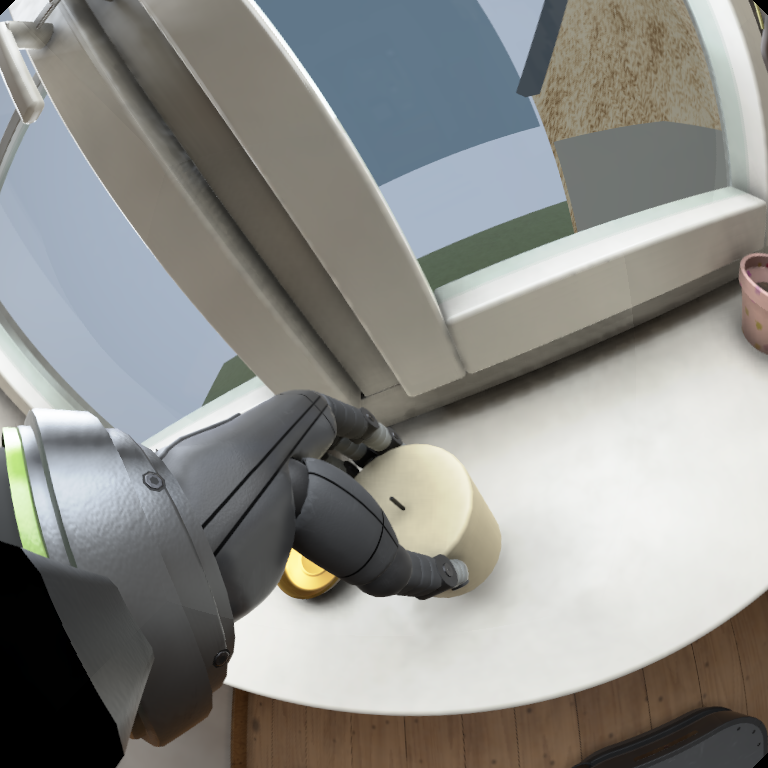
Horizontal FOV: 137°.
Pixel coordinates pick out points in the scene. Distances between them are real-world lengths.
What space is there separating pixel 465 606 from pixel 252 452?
0.669 ft

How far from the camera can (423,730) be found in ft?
1.66

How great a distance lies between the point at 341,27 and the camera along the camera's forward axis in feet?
15.44

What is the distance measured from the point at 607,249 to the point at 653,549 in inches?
8.77

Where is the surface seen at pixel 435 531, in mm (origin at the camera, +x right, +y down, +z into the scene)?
(21, 61, 122)

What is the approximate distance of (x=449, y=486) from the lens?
13.3 centimetres

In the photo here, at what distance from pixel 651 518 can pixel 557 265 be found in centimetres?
20.0

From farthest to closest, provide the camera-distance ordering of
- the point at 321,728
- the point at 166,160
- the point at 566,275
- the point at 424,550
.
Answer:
1. the point at 321,728
2. the point at 566,275
3. the point at 166,160
4. the point at 424,550

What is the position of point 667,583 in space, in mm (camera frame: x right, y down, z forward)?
(182, 128, 119)

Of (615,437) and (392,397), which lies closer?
(615,437)

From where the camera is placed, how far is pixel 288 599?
24.6 centimetres

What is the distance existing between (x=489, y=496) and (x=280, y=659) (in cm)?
23.8

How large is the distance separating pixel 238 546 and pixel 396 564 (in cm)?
4.9

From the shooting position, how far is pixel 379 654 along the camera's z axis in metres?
0.18

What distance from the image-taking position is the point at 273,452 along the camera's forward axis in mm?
71

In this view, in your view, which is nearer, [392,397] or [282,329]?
[282,329]

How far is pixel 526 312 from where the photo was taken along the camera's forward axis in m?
0.22

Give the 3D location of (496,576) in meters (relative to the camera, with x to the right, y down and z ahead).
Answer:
(0.080, 0.136, 0.189)

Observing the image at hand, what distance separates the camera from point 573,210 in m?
2.93

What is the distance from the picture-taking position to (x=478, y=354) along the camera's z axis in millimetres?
248

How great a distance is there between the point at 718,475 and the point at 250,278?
37.3 centimetres

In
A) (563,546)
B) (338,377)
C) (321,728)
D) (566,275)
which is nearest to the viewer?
(563,546)

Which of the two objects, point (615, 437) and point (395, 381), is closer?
point (615, 437)
